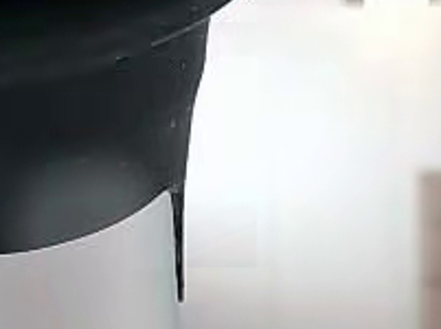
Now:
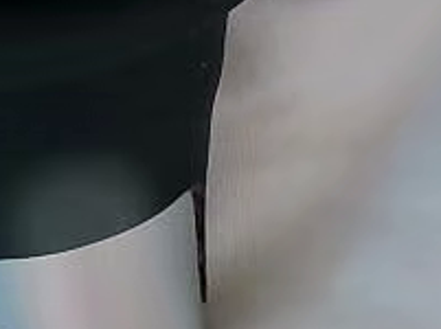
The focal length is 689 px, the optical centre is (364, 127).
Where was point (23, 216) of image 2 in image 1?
on the gripper
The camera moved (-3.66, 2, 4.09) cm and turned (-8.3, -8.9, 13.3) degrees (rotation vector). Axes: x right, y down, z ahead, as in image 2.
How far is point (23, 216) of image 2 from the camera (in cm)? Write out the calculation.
Same point in image 1: it moves with the camera, so can't triangulate
Depth by eye ~ 7.8 cm
